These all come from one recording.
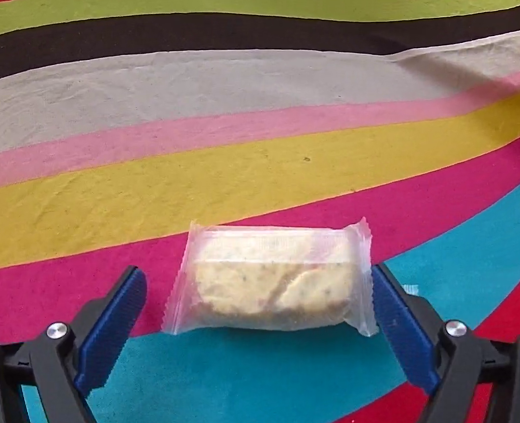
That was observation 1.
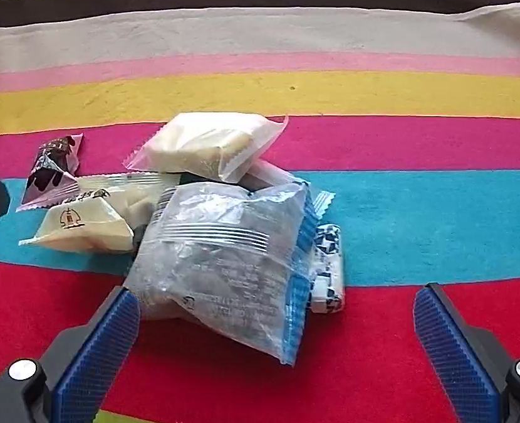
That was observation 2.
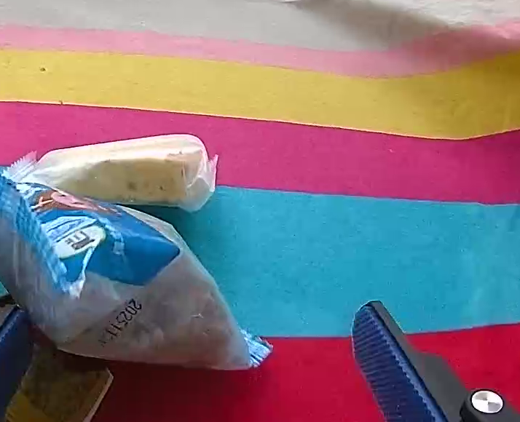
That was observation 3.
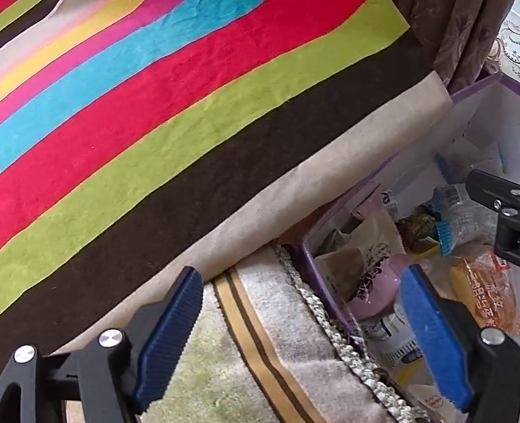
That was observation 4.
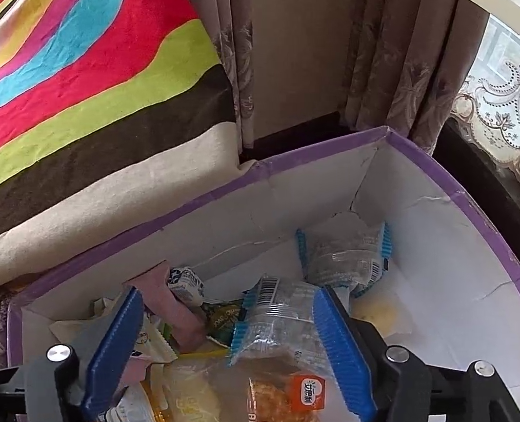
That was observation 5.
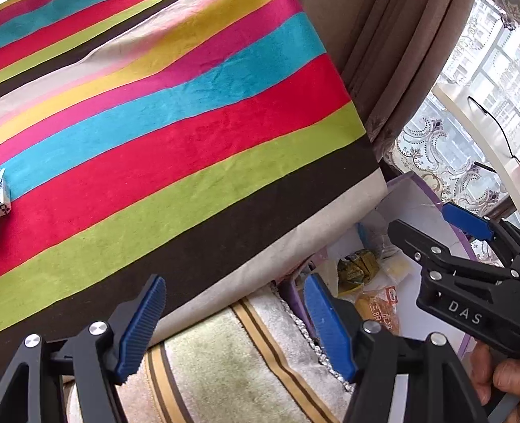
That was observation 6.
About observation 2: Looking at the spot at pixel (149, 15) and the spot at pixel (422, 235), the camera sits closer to the spot at pixel (422, 235).
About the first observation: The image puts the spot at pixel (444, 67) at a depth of 23 centimetres.
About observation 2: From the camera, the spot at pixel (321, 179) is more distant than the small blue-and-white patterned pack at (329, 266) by 4 centimetres.
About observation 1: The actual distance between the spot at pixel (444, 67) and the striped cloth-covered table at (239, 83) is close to 22 centimetres.
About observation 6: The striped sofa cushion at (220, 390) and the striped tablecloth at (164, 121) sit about 24 centimetres from each other.
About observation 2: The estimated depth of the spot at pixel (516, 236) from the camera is 16 centimetres.
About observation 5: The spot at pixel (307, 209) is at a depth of 28 centimetres.
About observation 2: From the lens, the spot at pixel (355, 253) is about 17 centimetres away.
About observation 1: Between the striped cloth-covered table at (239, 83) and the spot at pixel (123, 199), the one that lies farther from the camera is the striped cloth-covered table at (239, 83).
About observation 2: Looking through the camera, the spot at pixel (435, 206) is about 18 centimetres away.
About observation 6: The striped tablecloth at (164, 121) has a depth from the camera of 23 centimetres.
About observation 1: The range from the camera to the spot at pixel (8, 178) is 12 centimetres.
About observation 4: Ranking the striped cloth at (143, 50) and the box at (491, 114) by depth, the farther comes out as the box.
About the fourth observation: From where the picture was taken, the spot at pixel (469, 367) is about 6 centimetres away.
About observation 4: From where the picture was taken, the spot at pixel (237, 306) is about 16 centimetres away.
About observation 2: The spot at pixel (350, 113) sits 23 centimetres from the camera.
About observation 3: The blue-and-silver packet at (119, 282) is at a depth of 11 centimetres.
